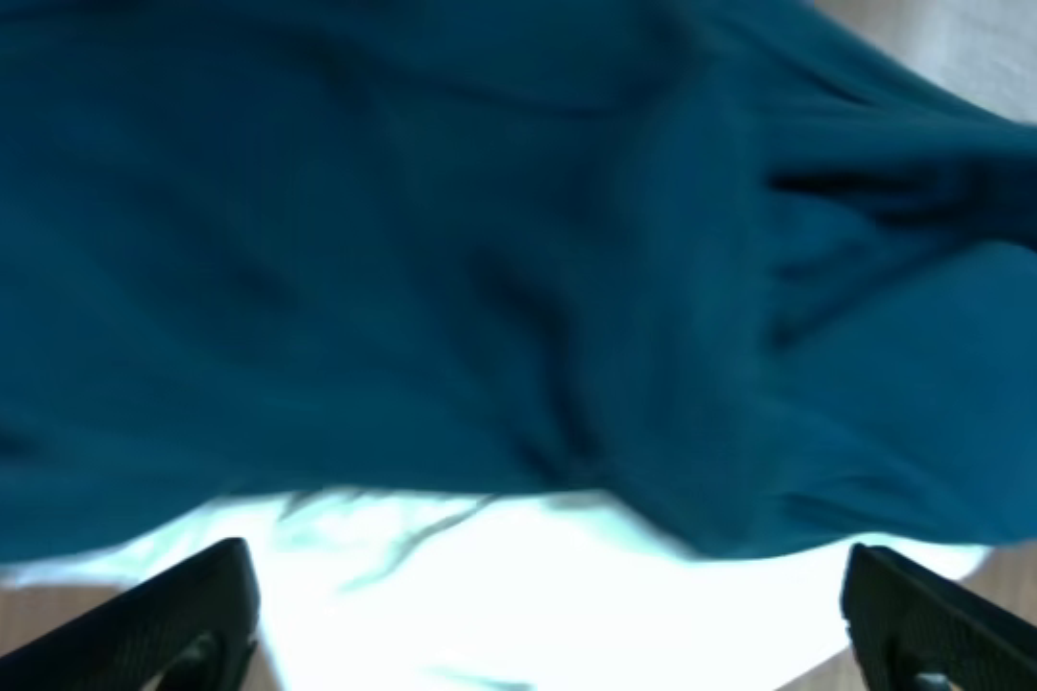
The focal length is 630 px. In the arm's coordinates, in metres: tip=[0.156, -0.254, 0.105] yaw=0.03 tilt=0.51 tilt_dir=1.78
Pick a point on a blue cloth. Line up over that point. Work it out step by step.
Blue cloth: pixel (488, 246)
Going straight down, the gripper lands at: (590, 492)
Error right in the image: about -0.031 m
Error up in the image: about 0.070 m
Image right, in the arm's axes = (cos(yaw), sin(yaw)) = (cos(0.03), sin(0.03)) = (1.000, 0.030)
Image up, in the arm's axes = (-sin(yaw), cos(yaw)) = (-0.030, 1.000)
Move = error right * image right + error up * image up = -0.031 * (1.000, 0.030) + 0.070 * (-0.030, 1.000) = (-0.033, 0.069) m
New position = tip + move = (0.156, -0.254) + (-0.033, 0.069) = (0.123, -0.185) m
Length of the move = sqrt((-0.033)^2 + 0.069^2) = 0.076 m
Lined up to begin with (within 0.02 m)? 0.076 >= 0.02, so no
